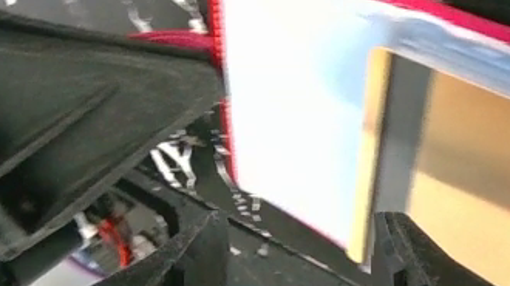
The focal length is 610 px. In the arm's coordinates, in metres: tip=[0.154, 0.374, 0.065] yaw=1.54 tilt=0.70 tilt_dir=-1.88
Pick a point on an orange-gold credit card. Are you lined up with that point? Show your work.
Orange-gold credit card: at (462, 156)
Spot straight below the gripper: (383, 148)
Error right in the picture ≈ 0.024 m
Error up in the picture ≈ 0.009 m
Picture right, in the arm's axes = (cos(yaw), sin(yaw)) = (cos(1.54), sin(1.54)) = (0.031, 1.000)
Picture up, in the arm's axes = (-sin(yaw), cos(yaw)) = (-1.000, 0.031)
Move = error right × picture right + error up × picture up = 0.024 × (0.031, 1.000) + 0.009 × (-1.000, 0.031) = (-0.008, 0.024) m
New position = tip + move = (0.154, 0.374) + (-0.008, 0.024) = (0.146, 0.398) m
Length of the move = √((-0.008)² + 0.024²) = 0.025 m
Lined up (within 0.02 m)? 0.025 ≥ 0.02, so no
